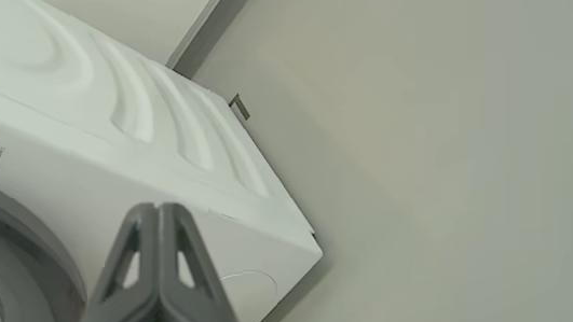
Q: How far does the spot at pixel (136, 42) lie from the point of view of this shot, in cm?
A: 100.7cm
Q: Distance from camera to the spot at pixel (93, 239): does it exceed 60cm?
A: no
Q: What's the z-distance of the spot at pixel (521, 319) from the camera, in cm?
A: 48.2cm
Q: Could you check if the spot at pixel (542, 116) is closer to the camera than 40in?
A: yes
